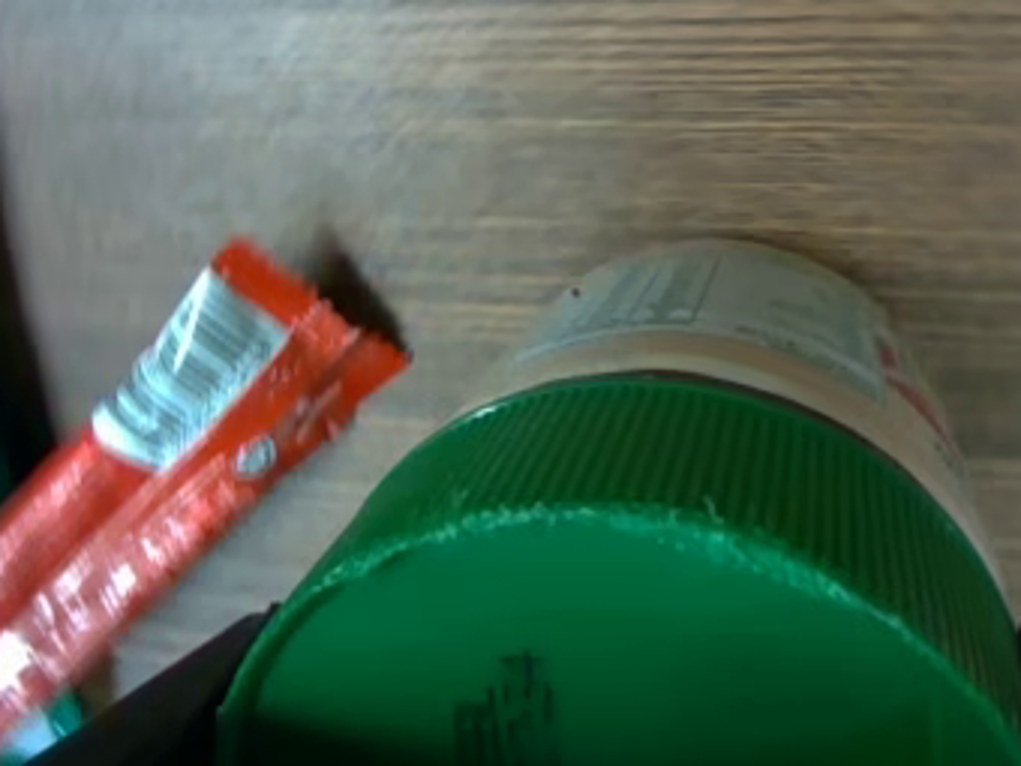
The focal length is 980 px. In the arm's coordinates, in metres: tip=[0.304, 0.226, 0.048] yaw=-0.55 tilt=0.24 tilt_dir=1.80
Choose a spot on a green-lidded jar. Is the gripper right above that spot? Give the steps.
Green-lidded jar: at (641, 635)
Going straight down, the gripper lands at: (646, 665)
Error right in the picture ≈ 0.003 m
Error up in the picture ≈ 0.020 m
Picture right, in the arm's axes = (cos(yaw), sin(yaw)) = (cos(-0.55), sin(-0.55)) = (0.853, -0.523)
Picture up, in the arm's axes = (-sin(yaw), cos(yaw)) = (0.523, 0.853)
Move = error right × picture right + error up × picture up = 0.003 × (0.853, -0.523) + 0.020 × (0.523, 0.853) = (0.013, 0.015) m
Goal = tip + move = (0.304, 0.226) + (0.013, 0.015) = (0.317, 0.241) m
Length of the move = √(0.013² + 0.015²) = 0.01985 m
Lined up (within 0.02 m)? 0.01985 < 0.02, so yes
